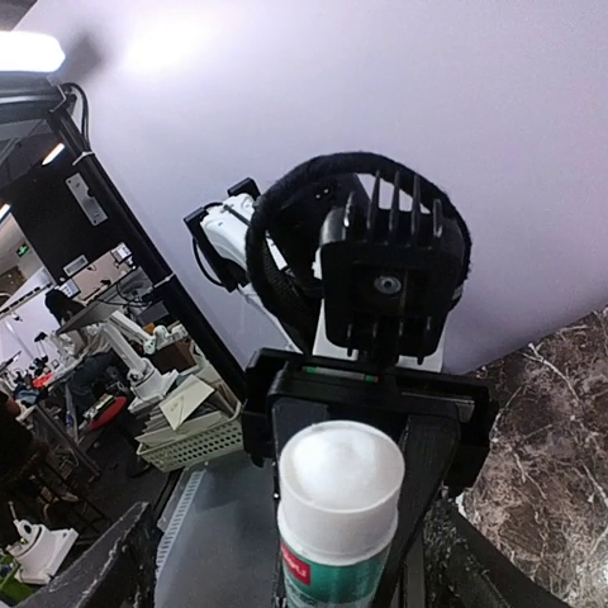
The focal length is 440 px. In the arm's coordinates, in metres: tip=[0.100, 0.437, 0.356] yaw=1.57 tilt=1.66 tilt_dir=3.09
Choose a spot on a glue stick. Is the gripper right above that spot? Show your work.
Glue stick: pixel (342, 468)
Going straight down, the gripper lands: below the image
Error right in the image ≈ 0.023 m
Error up in the image ≈ -0.016 m (measured parallel to the ground, though from here the point appears above the landing spot)
Image right, in the arm's axes = (cos(yaw), sin(yaw)) = (cos(1.57), sin(1.57)) = (0.001, 1.000)
Image up, in the arm's axes = (-sin(yaw), cos(yaw)) = (-1.000, 0.001)
Move = error right · image right + error up · image up = 0.023 · (0.001, 1.000) + (-0.016) · (-1.000, 0.001) = (0.016, 0.023) m
New position = tip + move = (0.100, 0.437) + (0.016, 0.023) = (0.116, 0.460) m
Length of the move = √(0.016² + 0.023²) = 0.028 m
Lined up (within 0.02 m)? 0.028 ≥ 0.02, so no
